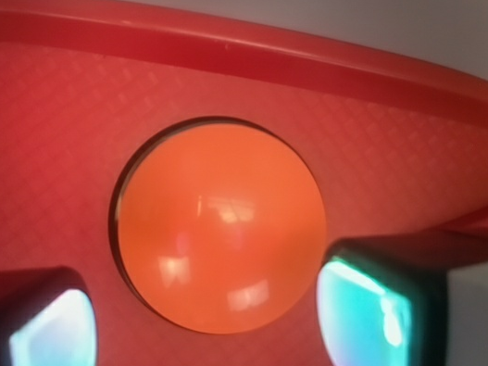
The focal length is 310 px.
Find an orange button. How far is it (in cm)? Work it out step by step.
Location: (221, 218)
Opposite edges: (220, 121), (220, 333)
Apparent size = 333 − 121 = 212 px
Actual size ≈ 7.0 cm
Depth = focal length × actual size ÷ apparent size = 310 × 7.0 ÷ 212 = 10.2 cm
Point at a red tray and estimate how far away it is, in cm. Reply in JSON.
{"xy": [51, 84], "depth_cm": 12.9}
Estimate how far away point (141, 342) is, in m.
0.13
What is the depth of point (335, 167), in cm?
14.0
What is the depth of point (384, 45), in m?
0.15
